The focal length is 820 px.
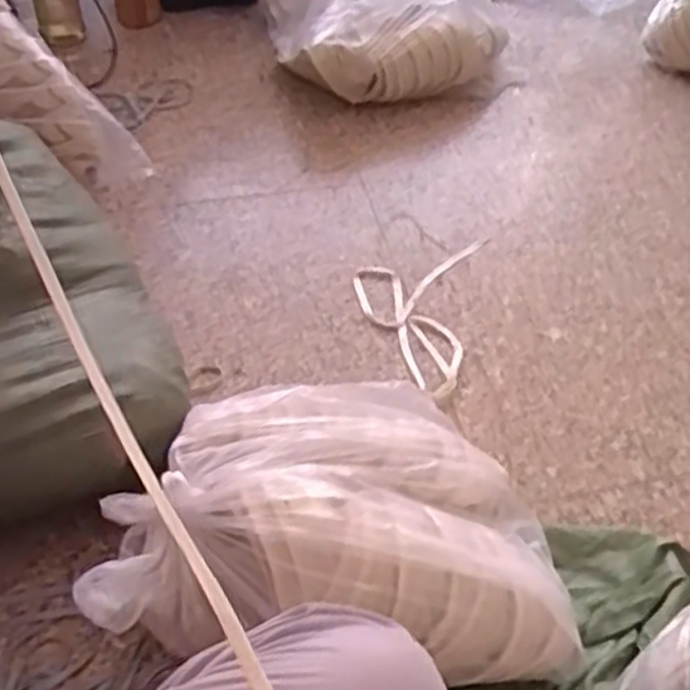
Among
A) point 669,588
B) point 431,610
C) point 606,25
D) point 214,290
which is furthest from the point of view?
point 606,25

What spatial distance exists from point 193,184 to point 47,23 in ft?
1.502

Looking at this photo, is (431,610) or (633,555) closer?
(431,610)

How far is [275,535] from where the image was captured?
2.320 ft

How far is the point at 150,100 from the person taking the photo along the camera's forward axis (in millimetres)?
1383

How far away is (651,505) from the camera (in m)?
0.983

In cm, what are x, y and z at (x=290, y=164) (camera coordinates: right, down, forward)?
(-9.1, -29.8, 134.1)

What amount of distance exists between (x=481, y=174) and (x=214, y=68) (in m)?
0.550

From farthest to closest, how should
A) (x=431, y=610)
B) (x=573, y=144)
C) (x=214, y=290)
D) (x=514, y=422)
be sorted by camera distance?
(x=573, y=144) > (x=214, y=290) > (x=514, y=422) > (x=431, y=610)

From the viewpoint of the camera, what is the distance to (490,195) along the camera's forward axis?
4.410 feet

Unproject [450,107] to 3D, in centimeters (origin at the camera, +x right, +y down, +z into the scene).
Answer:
(19.2, -43.6, 149.8)

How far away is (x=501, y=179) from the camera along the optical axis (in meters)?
1.377

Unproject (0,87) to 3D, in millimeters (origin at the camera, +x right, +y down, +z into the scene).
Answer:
(-447, -334, 1042)

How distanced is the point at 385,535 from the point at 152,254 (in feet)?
2.124

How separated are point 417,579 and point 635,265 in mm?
734

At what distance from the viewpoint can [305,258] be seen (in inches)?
47.77

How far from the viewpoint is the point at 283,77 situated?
148.9 cm

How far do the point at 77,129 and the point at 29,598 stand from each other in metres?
0.624

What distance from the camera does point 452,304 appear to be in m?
1.163

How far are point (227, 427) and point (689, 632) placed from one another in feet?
1.508

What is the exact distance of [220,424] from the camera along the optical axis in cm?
80.7

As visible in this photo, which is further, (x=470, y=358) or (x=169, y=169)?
(x=169, y=169)
